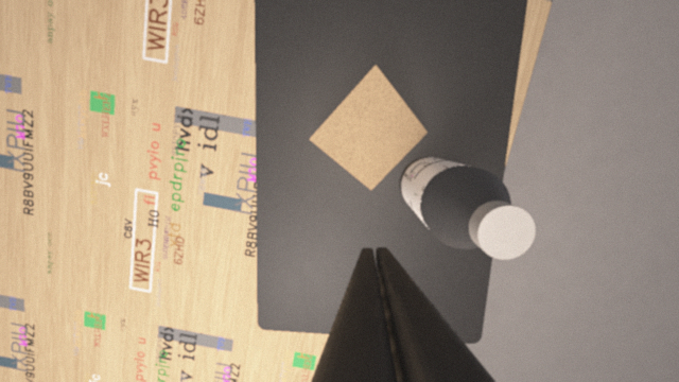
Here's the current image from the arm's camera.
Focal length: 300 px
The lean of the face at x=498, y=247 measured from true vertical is 90°.
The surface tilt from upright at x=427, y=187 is 1°.
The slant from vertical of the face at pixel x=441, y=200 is 26°.
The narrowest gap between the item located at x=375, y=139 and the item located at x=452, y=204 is 1.0 cm.
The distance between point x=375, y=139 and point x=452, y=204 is 13.3 cm.
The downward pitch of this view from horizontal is 80°.
